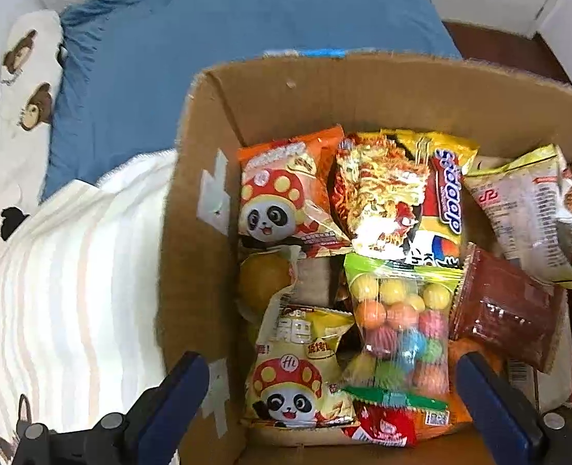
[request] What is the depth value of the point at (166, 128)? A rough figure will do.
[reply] roughly 72cm
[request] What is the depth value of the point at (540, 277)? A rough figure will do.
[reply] roughly 17cm
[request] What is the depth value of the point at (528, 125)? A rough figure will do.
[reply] roughly 18cm
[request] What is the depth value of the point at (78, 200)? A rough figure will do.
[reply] roughly 36cm
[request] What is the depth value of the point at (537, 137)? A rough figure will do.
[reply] roughly 19cm
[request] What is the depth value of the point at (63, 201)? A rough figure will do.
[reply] roughly 36cm
